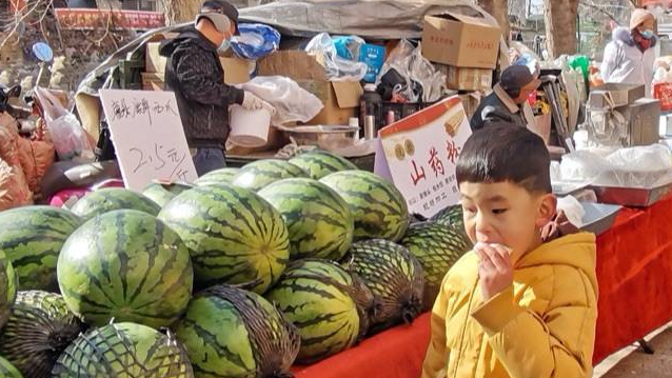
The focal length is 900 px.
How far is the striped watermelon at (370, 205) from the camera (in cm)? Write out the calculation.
Opposite edges: (349, 169), (395, 241)
Real span ~ 31.8 cm
Span in pixels = sqrt((395 - 349)**2 + (241 - 169)**2) = 85 px
Distance from the camera = focal length * real span / span in pixels = 900 * 31.8 / 85 = 336.7 cm
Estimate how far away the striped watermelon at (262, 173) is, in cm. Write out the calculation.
Opposite edges: (233, 186), (291, 162)
Real span ~ 23.5 cm
Span in pixels = sqrt((291 - 233)**2 + (186 - 162)**2) = 63 px
Distance from the camera = focal length * real span / span in pixels = 900 * 23.5 / 63 = 335.7 cm
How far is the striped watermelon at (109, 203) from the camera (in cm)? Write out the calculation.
Opposite edges: (69, 207), (157, 204)
Real span ~ 27.5 cm
Span in pixels = sqrt((157 - 69)**2 + (207 - 204)**2) = 88 px
Distance from the camera = focal length * real span / span in pixels = 900 * 27.5 / 88 = 281.2 cm
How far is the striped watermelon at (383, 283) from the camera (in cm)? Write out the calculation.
Opposite edges: (374, 238), (403, 324)
Real span ~ 30.8 cm
Span in pixels = sqrt((403 - 374)**2 + (324 - 238)**2) = 91 px
Distance from the camera = focal length * real span / span in pixels = 900 * 30.8 / 91 = 304.6 cm
